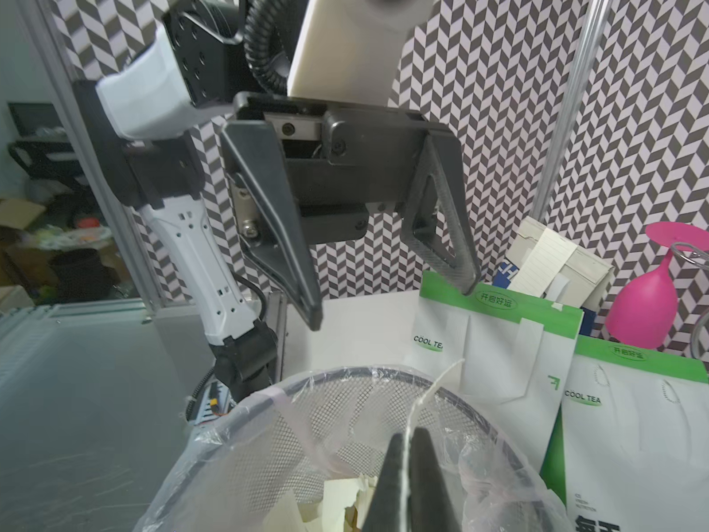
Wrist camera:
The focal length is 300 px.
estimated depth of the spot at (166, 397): 56.0 centimetres
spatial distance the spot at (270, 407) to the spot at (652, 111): 78.4 centimetres
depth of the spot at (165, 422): 52.1 centimetres
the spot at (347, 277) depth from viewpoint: 82.4 centimetres
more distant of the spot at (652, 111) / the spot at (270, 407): the spot at (652, 111)
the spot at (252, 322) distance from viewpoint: 50.3 centimetres
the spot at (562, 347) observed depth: 31.7 centimetres
